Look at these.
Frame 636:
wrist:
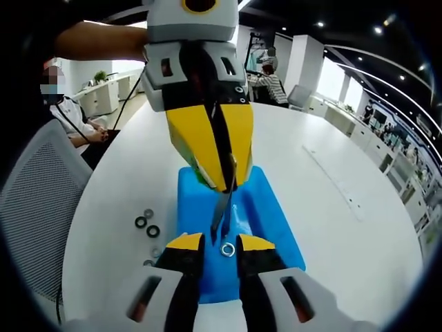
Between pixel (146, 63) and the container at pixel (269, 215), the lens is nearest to pixel (146, 63).
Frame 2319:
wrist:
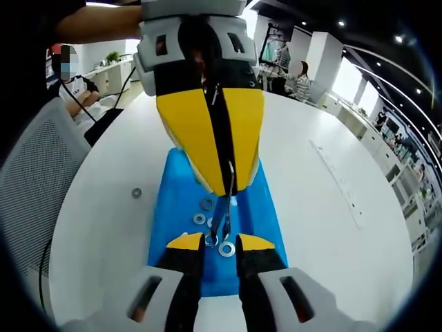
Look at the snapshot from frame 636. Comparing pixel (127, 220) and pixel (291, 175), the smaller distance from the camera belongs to pixel (127, 220).
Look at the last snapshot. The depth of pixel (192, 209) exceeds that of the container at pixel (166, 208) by 2.7 cm.
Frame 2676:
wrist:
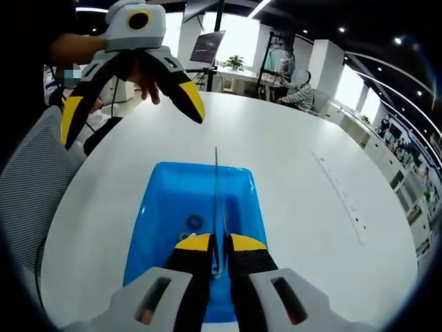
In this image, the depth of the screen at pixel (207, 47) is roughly 64.4 cm.
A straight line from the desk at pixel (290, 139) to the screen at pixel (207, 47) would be 73.7 cm long.
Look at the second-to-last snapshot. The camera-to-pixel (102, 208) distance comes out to 15.4 cm.
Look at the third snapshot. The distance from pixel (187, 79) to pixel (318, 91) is 237.9 cm.
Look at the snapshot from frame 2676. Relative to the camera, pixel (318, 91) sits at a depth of 162.6 cm.
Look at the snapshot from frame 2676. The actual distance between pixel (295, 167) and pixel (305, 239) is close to 17.0 cm.
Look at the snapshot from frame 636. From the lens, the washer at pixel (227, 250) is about 16.6 cm away.
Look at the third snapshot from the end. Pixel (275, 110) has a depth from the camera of 69.7 cm.
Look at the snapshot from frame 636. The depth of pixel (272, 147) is 38.0 cm.
